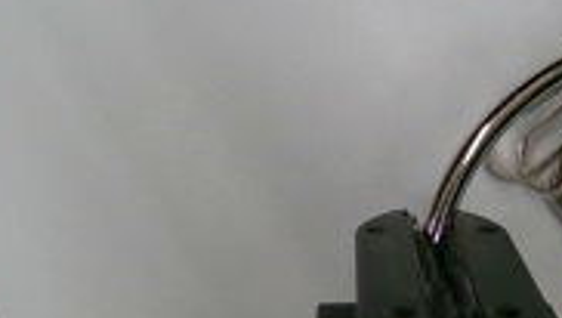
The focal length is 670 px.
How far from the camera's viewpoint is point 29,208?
6.31 inches

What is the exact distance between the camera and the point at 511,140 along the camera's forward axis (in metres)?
0.120

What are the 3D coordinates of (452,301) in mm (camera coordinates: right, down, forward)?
(23, 19, 87)

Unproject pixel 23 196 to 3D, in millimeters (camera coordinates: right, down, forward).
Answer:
(-58, 9, 161)

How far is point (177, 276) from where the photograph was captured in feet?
0.480

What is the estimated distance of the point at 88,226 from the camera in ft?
0.507

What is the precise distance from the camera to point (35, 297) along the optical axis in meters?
0.160

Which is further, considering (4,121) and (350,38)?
(4,121)

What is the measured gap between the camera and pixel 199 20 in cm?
14.4

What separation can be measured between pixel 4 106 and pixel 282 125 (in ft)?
0.221

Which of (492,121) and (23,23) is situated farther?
(23,23)

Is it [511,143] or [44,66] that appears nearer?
[511,143]

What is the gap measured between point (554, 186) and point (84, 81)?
3.98 inches

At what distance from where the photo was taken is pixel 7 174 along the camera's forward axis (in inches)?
6.39

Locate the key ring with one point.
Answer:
[520,112]

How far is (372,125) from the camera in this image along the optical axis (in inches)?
5.13

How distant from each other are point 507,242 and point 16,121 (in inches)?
4.42
